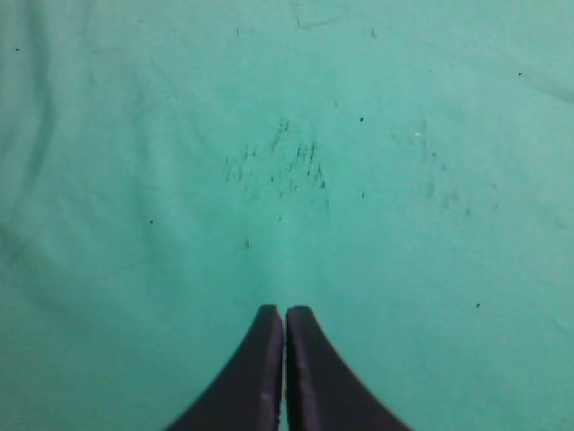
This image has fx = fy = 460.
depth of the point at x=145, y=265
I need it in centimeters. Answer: 24.0 centimetres
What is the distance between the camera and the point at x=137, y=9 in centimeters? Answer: 27.5 centimetres
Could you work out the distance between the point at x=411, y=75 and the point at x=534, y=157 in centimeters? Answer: 7.8 centimetres
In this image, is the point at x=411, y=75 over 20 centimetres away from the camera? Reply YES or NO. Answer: YES
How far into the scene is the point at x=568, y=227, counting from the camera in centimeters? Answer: 23.9 centimetres
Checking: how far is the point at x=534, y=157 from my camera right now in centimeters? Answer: 24.9 centimetres
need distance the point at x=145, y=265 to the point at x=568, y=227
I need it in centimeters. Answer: 21.6 centimetres
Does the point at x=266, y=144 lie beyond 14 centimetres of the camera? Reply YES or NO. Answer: YES
